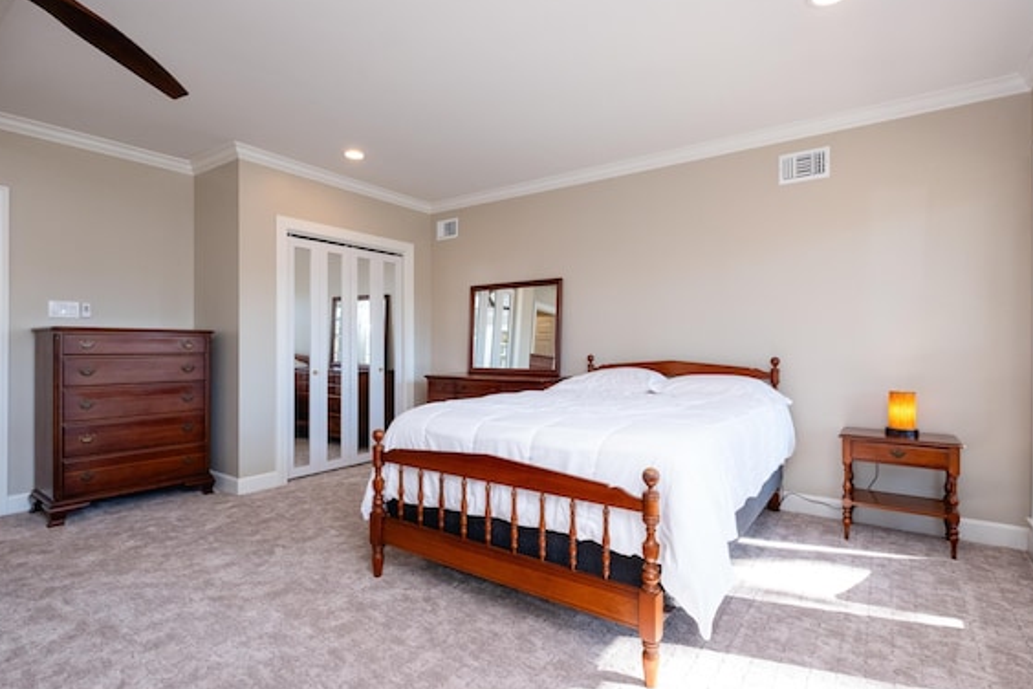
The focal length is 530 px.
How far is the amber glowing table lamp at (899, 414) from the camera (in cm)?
300.6
